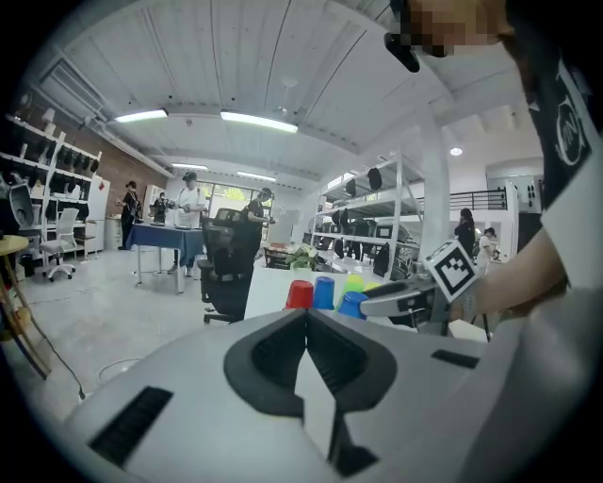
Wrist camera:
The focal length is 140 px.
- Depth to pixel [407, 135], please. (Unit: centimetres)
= 159
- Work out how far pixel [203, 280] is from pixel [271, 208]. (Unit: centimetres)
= 460
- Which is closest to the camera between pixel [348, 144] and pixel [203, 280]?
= pixel [203, 280]
